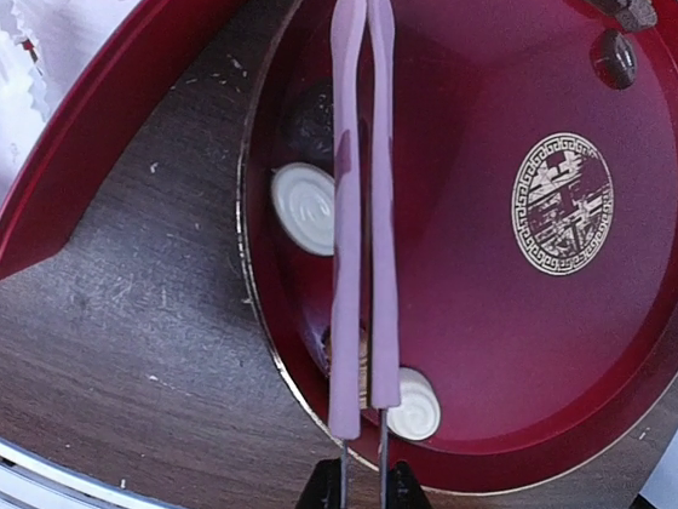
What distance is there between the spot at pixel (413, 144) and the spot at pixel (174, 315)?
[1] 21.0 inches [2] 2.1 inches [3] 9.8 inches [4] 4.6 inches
4
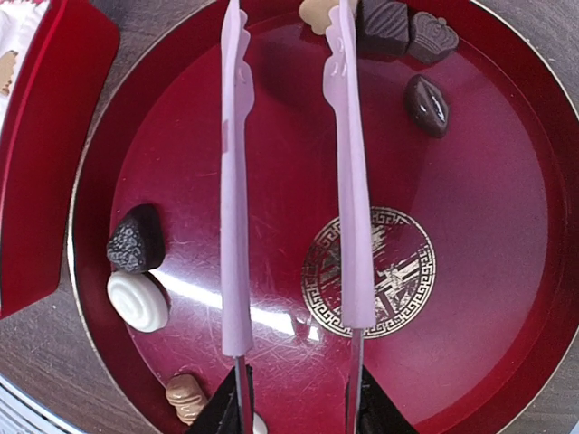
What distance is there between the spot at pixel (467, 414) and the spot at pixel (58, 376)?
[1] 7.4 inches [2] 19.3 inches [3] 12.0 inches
3
